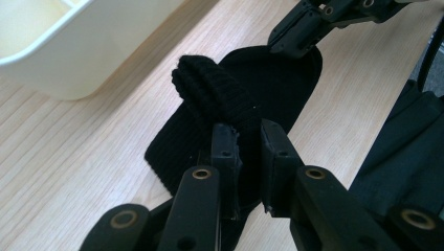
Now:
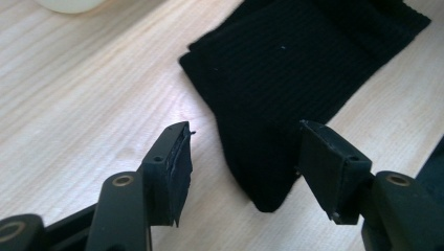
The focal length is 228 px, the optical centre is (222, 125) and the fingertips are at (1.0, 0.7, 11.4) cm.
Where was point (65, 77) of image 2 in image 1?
[80, 150]
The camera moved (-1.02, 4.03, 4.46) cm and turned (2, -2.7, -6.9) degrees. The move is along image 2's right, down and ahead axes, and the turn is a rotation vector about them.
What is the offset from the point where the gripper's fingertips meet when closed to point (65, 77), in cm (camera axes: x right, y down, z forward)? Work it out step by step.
Match in image 1: (80, 150)
Lens distortion: small
Without the rotation = (80, 150) rotated by (-2, 2.7, 6.9) degrees = (92, 141)
Shift in y = 141 − 77 = 64 px
Pixels from centre = 141 − 125 = 16 px
Depth = (focal length × move down − pixels from centre × move ahead) ÷ shift = (228 × 4.03 − 16 × 4.46) ÷ 64 = (918.84 − 71.36) ÷ 64 = 847.48 ÷ 64 = 13.2 cm
Right of the camera = (x − centre x) × depth ÷ focal length = (65 − 222) × 13.2 ÷ 228 = -9.1 cm
Down from the camera = (y − centre y) × depth ÷ focal length = (77 − 125) × 13.2 ÷ 228 = -2.8 cm
Offset = (right, down, depth) − fingertips = (-9.1, -2.8, 13.2) − (1.0, 0.7, 11.4) = (-10.1, -3.5, 1.8) cm
Would the fingertips close on that exact spot? no
